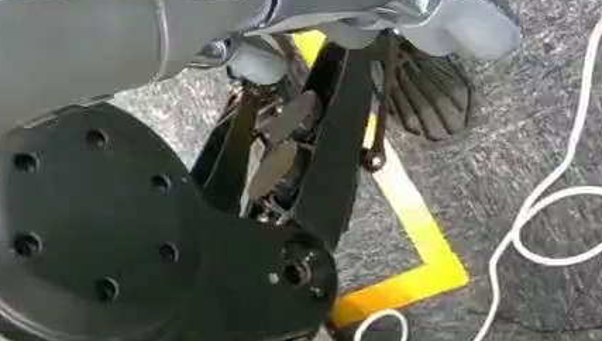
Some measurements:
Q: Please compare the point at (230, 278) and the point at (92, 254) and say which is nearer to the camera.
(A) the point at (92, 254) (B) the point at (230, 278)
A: (A) the point at (92, 254)
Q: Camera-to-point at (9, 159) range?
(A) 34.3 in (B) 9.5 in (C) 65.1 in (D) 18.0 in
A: (B) 9.5 in
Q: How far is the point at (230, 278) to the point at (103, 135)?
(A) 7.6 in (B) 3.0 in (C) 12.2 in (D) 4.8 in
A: (D) 4.8 in
